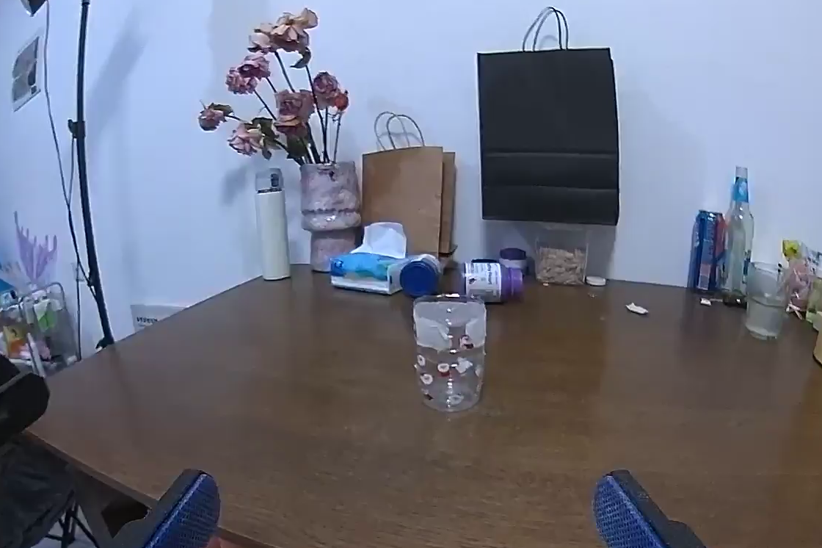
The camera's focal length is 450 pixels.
1. will need to grip the cup at [448, 322], how wide is it
(in cm) Leave out the unit.
5.9
2. Tell me how long the cup at [448, 322] is, end to end. (in cm) Leave out the unit.
10.6
3. What's the distance from my viewpoint to the cup at [448, 322]? (in cm) Leave out the unit.
37.5
